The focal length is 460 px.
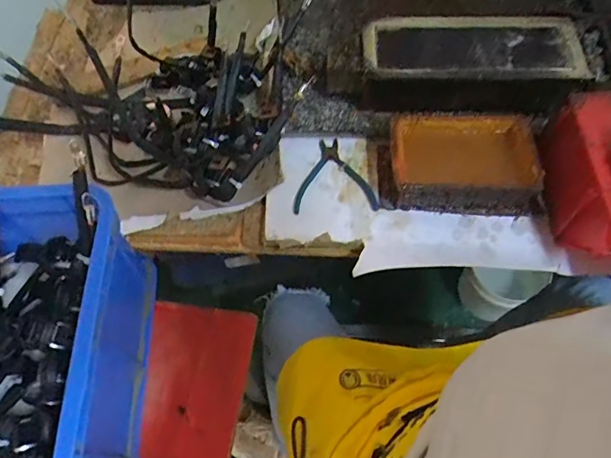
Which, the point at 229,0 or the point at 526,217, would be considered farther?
the point at 229,0

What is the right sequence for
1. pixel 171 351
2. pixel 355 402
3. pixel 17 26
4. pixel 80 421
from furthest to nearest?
1. pixel 17 26
2. pixel 171 351
3. pixel 355 402
4. pixel 80 421

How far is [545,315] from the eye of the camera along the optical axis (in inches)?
28.79

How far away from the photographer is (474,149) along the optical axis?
746 mm

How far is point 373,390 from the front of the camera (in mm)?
617

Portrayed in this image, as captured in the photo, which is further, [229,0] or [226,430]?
[229,0]

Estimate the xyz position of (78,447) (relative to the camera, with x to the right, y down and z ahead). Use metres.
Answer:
(-0.227, 0.218, 0.460)

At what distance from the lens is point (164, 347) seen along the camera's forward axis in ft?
2.190

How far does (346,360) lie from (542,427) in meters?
0.444

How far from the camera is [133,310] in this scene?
0.640 metres

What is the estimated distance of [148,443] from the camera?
2.011 ft

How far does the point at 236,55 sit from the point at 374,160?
0.929ft

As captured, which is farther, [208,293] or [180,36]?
[208,293]

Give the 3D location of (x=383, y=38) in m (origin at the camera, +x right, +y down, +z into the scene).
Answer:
(0.147, -0.360, 0.869)

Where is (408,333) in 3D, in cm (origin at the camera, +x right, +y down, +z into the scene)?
(29.6, 29.8, 131.9)

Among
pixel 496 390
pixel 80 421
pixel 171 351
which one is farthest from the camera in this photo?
pixel 171 351

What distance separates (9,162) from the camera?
77.3cm

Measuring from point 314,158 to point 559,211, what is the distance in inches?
14.43

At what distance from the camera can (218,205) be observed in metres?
0.740

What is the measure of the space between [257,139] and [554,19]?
21.13 inches

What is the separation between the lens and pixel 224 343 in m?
0.666

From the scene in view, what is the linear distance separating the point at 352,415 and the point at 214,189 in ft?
1.225

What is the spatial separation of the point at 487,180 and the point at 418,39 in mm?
296
